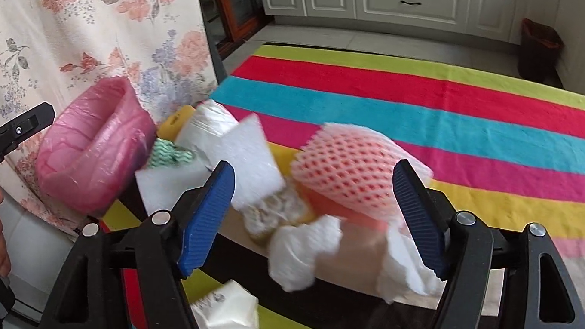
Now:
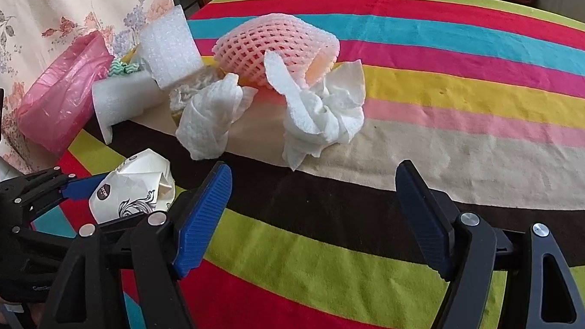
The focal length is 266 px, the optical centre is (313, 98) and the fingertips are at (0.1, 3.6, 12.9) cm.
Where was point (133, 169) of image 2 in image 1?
[224, 318]
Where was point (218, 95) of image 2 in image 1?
[322, 245]
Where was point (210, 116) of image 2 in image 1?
[311, 262]
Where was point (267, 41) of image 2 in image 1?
[361, 168]
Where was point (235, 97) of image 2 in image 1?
[337, 244]
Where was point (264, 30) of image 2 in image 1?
[357, 153]
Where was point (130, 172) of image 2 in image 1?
[221, 323]
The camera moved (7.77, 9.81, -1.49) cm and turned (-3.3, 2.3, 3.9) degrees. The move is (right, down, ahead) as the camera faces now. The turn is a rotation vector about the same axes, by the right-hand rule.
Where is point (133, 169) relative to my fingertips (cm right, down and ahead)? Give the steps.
Match in image 1: (224, 318)
Lens distortion: too large to triangulate
Depth by eye ≈ 16.5 cm
Right of the camera ≈ -13.8 cm
Down from the camera ≈ 5.4 cm
Offset = (right, down, depth) − fingertips = (-13.8, 5.4, 16.5) − (0.1, 3.6, 12.9) = (-13.9, 1.8, 3.6) cm
Is that point where the fingertips would close? no
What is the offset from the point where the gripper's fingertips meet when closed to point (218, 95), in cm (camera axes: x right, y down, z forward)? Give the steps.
Match in image 1: (322, 245)
Lens distortion: too large to triangulate
Depth by eye ≈ 19.2 cm
Right of the camera ≈ -7.1 cm
Down from the camera ≈ -0.3 cm
Offset = (right, down, depth) − fingertips = (-7.1, -0.3, 19.2) − (0.1, 3.6, 12.9) = (-7.2, -3.9, 6.3) cm
Is that point where the fingertips would close? no
